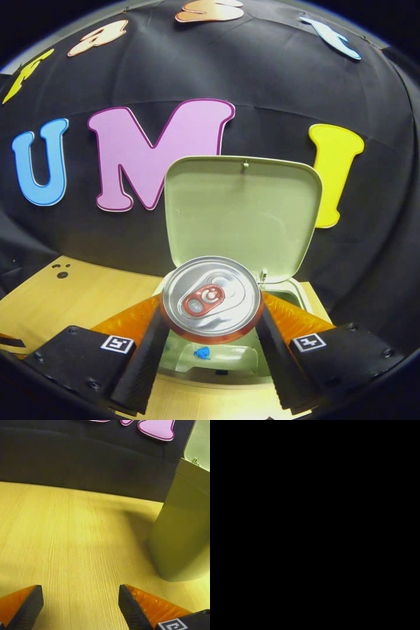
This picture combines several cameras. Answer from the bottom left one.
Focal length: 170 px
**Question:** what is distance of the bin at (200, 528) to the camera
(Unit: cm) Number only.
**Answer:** 26.5

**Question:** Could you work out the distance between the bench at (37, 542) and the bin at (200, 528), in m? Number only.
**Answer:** 0.356

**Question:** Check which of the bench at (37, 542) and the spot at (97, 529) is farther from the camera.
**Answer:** spot at (97, 529)

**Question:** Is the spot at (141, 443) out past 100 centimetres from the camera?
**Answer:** no

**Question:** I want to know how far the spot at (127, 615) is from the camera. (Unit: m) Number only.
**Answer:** 0.118

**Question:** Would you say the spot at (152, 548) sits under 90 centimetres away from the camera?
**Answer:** yes

